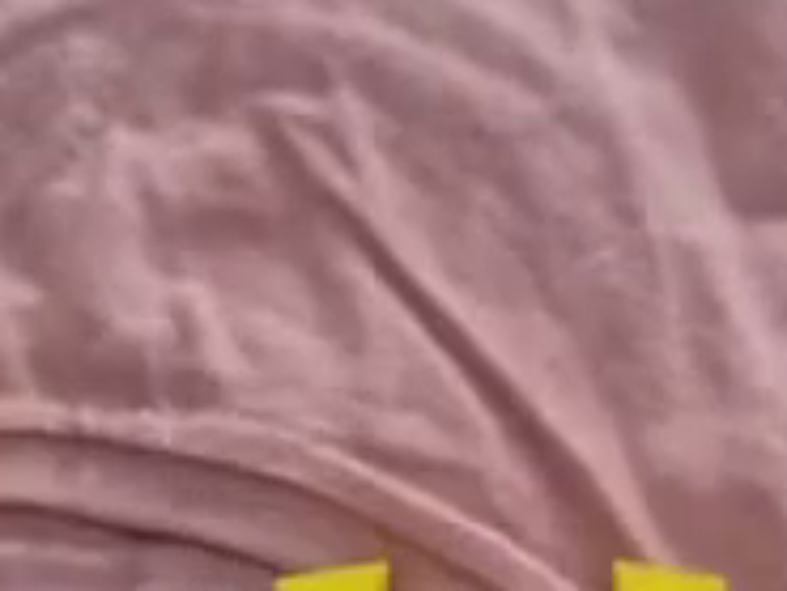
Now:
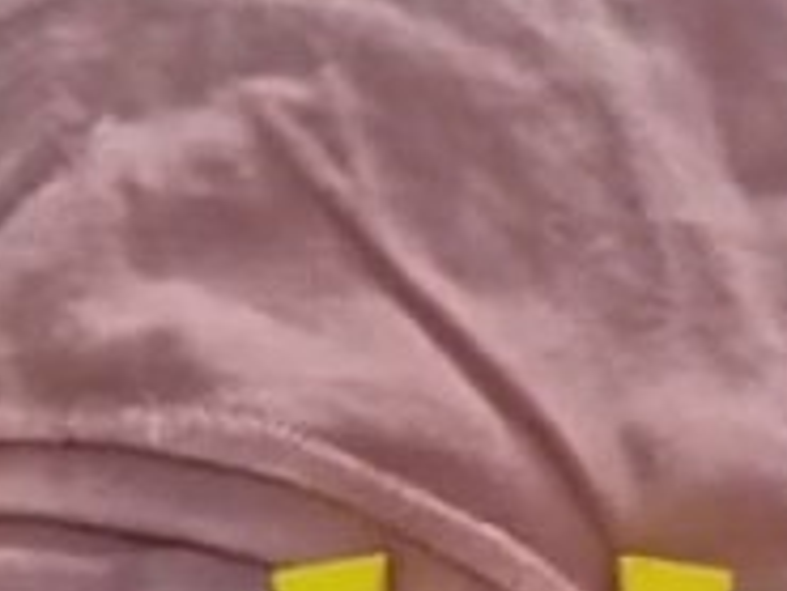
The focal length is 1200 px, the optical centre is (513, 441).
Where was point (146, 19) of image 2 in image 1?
[164, 34]
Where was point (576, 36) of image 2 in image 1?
[579, 65]
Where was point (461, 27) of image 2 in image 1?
[470, 55]
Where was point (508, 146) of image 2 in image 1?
[514, 165]
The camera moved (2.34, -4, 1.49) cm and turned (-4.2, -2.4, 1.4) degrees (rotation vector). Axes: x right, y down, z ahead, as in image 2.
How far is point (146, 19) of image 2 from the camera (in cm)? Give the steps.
Match in image 1: (164, 34)
Lens distortion: too large to triangulate
Depth by eye ≈ 60.5 cm
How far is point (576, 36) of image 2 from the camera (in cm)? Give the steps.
Match in image 1: (579, 65)
Lens distortion: too large to triangulate
Depth by eye ≈ 58.8 cm
